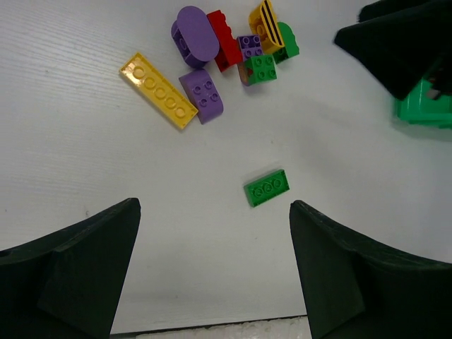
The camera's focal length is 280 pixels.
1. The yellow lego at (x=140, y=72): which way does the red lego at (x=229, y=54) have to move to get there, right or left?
left
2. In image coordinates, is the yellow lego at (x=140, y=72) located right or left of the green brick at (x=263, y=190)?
left
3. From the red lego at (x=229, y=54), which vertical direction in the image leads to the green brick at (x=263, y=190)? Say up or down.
down
